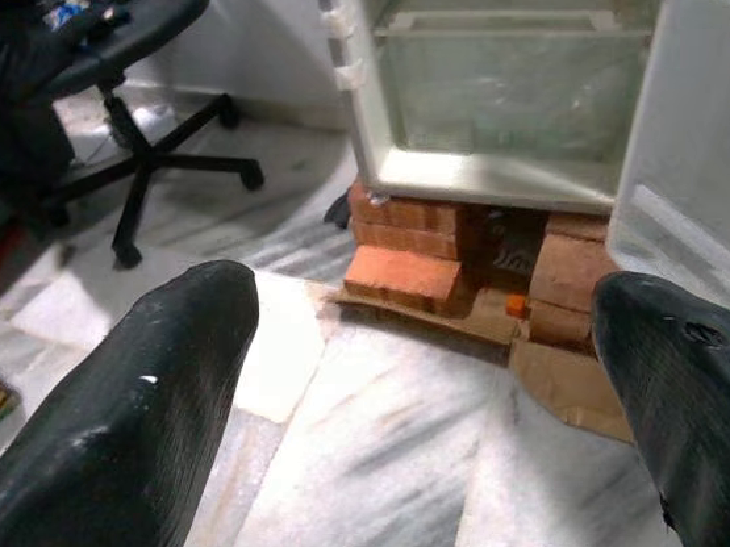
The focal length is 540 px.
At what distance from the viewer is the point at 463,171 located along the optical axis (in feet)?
2.90

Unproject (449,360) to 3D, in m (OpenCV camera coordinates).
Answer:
(0.147, 0.153, 0.933)

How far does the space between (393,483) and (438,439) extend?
0.316ft

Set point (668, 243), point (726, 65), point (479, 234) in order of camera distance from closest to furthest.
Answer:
point (726, 65) → point (668, 243) → point (479, 234)

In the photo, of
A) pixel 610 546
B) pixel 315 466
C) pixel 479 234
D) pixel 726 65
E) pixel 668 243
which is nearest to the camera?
pixel 726 65

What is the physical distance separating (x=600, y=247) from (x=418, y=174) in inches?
12.39

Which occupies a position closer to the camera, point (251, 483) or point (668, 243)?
point (668, 243)

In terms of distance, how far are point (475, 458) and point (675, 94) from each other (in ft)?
1.90

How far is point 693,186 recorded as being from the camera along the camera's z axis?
515mm

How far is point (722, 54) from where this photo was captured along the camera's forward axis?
16.85 inches

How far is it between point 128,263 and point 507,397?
878 mm

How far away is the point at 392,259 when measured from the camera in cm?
101.7

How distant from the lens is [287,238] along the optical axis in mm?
1204

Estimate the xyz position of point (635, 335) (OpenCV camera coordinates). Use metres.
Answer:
(0.043, 0.010, 0.083)

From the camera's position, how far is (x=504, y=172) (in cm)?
86.5

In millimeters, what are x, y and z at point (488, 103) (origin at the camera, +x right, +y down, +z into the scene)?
(196, -270, 834)

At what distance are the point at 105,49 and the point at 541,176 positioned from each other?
789 millimetres

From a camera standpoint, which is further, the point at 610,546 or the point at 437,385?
the point at 437,385

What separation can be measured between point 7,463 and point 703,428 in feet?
0.27

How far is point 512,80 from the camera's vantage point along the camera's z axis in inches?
31.17

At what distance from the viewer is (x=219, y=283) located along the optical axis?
9.0 centimetres

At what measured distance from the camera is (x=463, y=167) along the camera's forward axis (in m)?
0.89

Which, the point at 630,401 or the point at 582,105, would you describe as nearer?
the point at 630,401
